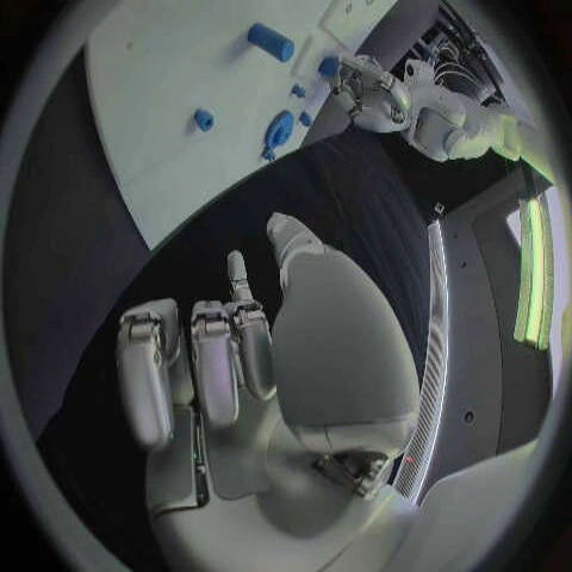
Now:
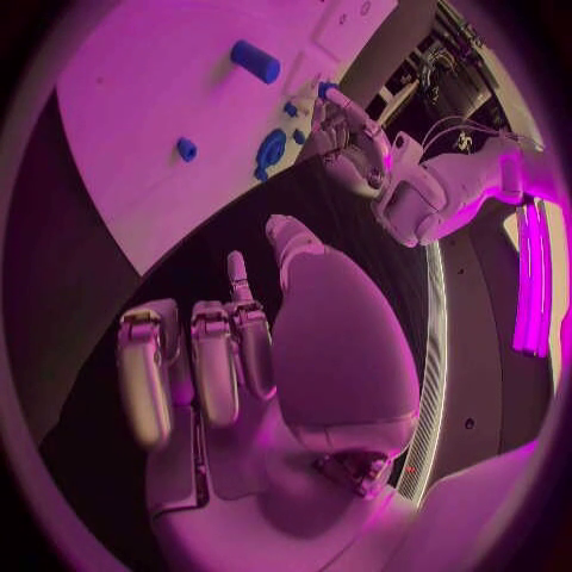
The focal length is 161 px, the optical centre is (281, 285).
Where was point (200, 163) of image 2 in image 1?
[216, 135]
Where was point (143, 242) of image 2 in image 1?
[156, 213]
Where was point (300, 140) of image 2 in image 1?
[307, 122]
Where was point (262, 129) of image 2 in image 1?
[272, 109]
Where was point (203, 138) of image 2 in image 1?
[219, 111]
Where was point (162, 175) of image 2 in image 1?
[179, 145]
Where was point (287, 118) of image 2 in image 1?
[295, 100]
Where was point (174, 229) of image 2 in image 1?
[186, 203]
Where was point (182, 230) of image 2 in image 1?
[193, 205]
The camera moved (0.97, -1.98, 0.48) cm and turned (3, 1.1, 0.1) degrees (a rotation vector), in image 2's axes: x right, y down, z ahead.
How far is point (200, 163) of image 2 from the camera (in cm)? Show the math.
Match in image 1: (216, 135)
Lens distortion: too large to triangulate
Estimated depth ≈ 14.5 cm
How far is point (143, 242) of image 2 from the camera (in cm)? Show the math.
Match in image 1: (156, 213)
Lens distortion: too large to triangulate
Estimated depth ≈ 14.3 cm
